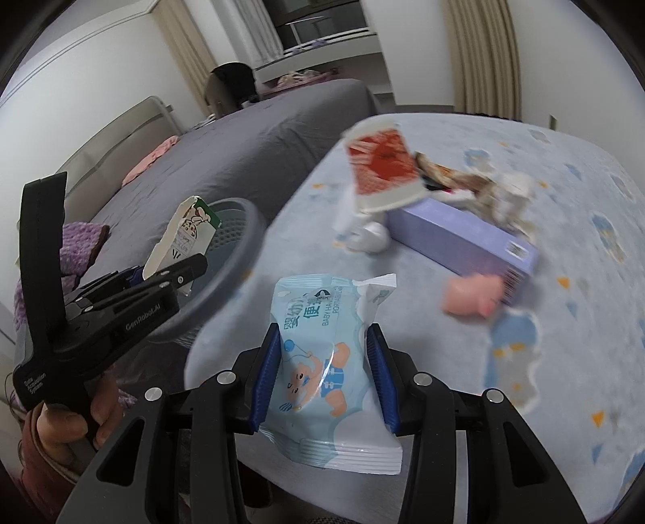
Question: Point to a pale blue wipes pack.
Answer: 326,362

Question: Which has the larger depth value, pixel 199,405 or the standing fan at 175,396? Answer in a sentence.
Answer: I can't find the standing fan in this picture.

